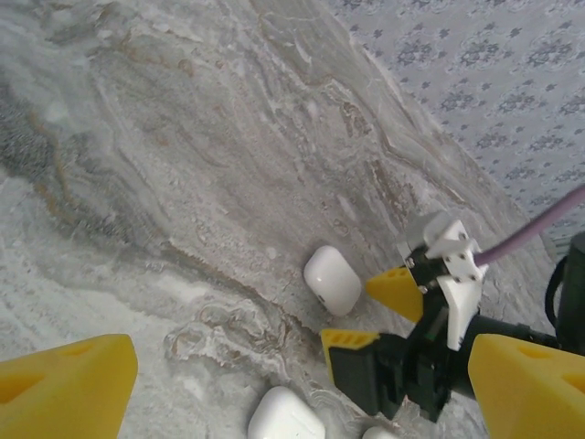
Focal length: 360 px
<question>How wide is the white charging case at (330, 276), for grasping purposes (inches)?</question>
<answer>2.3in</answer>
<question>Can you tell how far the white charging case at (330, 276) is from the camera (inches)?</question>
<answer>12.2in</answer>
